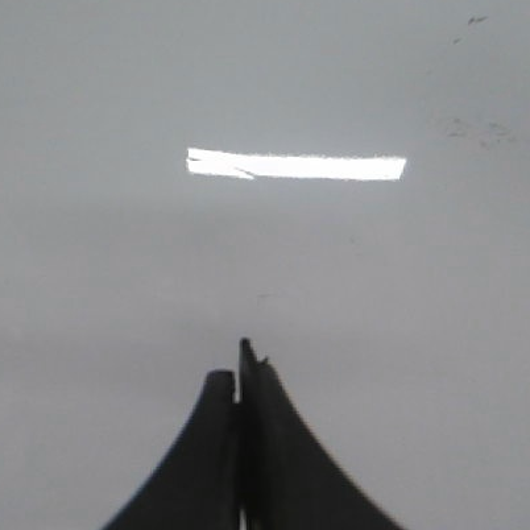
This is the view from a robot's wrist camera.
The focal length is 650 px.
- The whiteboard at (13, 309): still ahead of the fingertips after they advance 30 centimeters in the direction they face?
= No.
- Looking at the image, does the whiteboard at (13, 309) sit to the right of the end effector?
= No.
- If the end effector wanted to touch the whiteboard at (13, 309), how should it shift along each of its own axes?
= Left by 11.8 centimeters, down by 8.2 centimeters, forward by 20.7 centimeters.
